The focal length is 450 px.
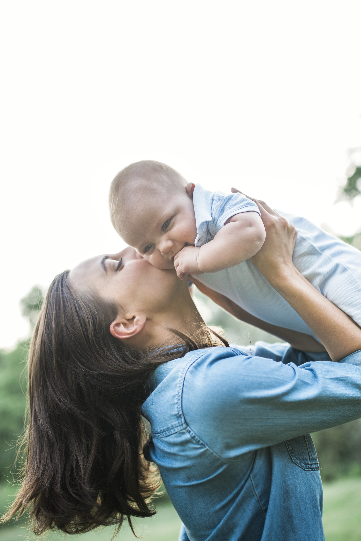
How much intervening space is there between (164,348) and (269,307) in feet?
1.53

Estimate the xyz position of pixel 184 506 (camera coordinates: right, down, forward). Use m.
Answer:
(0.01, 0.75, 1.41)

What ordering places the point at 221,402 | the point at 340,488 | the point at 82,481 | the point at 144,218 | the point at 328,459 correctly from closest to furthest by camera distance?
1. the point at 221,402
2. the point at 82,481
3. the point at 144,218
4. the point at 340,488
5. the point at 328,459

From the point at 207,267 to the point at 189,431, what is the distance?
59cm

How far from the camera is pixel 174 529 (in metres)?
10.3

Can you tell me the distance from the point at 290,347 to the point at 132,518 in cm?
231

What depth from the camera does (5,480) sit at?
16.8 m

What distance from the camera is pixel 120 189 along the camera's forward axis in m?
2.10

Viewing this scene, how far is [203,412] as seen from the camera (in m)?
1.27

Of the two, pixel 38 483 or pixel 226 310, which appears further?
pixel 226 310

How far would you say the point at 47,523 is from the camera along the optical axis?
171 centimetres

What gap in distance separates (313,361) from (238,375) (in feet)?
1.52

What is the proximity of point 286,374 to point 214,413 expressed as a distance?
0.23 meters

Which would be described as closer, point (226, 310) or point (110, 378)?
point (110, 378)

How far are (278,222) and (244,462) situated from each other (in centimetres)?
83

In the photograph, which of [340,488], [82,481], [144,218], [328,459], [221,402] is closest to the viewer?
[221,402]

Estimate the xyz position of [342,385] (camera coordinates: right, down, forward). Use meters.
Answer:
(0.47, 0.33, 1.29)

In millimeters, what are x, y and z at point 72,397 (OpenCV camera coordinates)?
(-415, 488, 1710)

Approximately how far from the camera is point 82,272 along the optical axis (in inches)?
74.4

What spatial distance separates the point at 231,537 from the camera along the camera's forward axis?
4.38 ft

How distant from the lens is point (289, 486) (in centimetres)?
132

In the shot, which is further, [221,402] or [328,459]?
[328,459]

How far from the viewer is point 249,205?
1.66m
